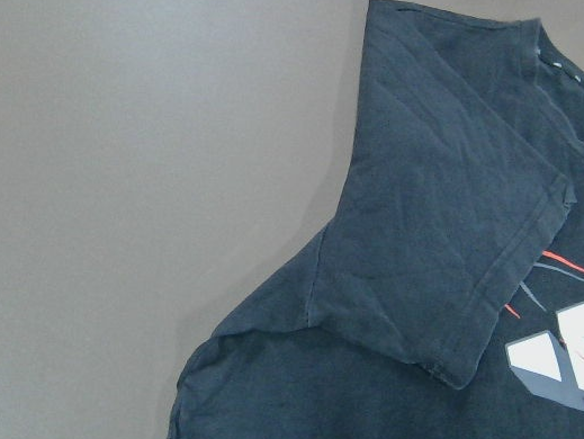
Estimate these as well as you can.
which farther pixel (524,171) vs pixel (171,145):
pixel (524,171)
distance from camera to pixel (416,57):
0.38 m
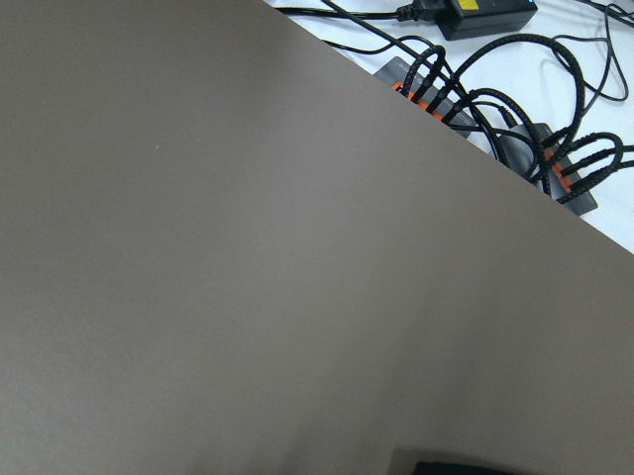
distance from camera to pixel (314,292):
0.25 m
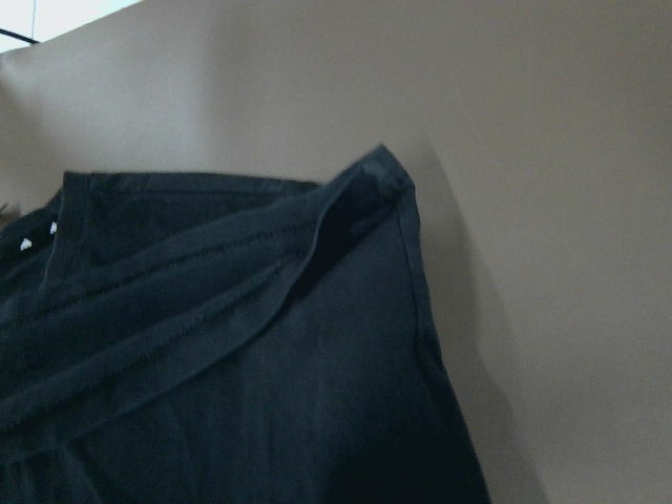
distance from camera to pixel (195,308):
0.27 m
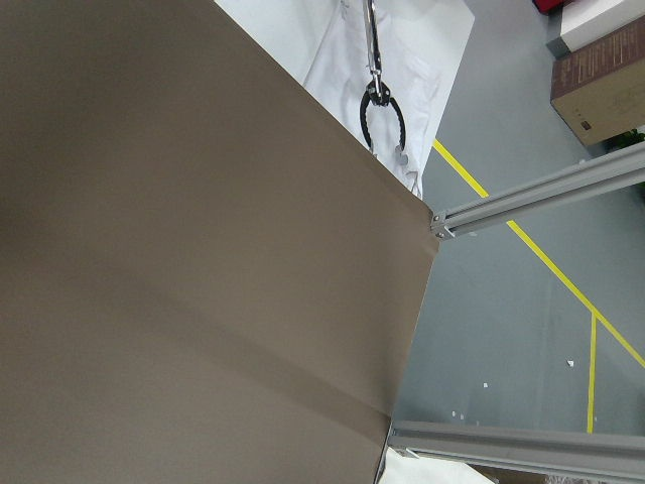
distance from camera to pixel (61,308):
0.41 m
